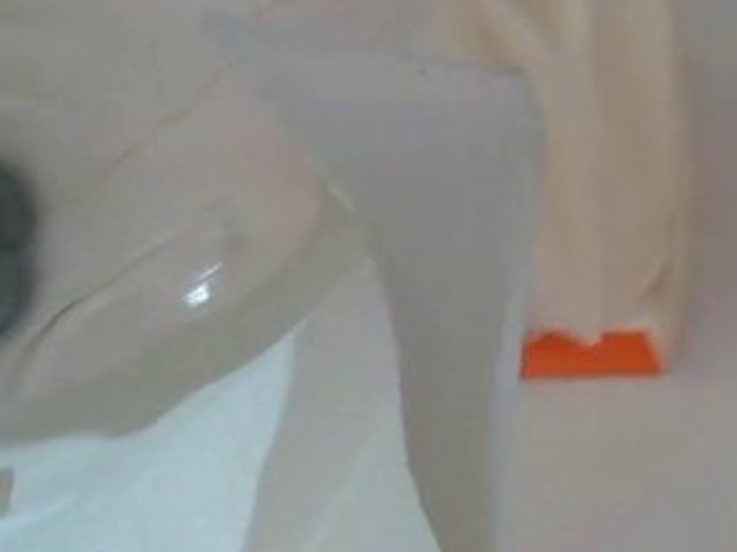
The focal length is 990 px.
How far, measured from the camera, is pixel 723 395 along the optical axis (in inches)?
12.69

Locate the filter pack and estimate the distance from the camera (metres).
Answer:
(565, 78), 0.257 metres

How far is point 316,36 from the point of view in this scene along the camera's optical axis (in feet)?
1.249

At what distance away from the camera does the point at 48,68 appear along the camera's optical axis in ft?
1.269

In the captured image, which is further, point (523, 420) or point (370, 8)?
point (370, 8)

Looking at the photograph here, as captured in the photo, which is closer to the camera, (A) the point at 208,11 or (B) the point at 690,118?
(B) the point at 690,118

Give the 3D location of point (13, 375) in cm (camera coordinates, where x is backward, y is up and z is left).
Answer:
(-34.9, -3.4, 12.0)

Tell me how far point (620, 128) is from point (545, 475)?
0.402ft

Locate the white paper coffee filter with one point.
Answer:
[440, 253]

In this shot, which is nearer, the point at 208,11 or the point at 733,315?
the point at 733,315

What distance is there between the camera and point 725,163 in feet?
1.144

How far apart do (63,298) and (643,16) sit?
219 millimetres

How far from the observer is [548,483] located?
1.048 ft

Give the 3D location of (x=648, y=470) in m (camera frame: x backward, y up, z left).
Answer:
(-0.317, -0.065, -0.093)

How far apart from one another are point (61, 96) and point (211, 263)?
91 mm

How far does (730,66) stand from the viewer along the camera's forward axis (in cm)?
36.1

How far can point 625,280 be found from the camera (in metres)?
0.305

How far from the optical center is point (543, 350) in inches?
12.93

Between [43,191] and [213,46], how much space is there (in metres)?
0.083
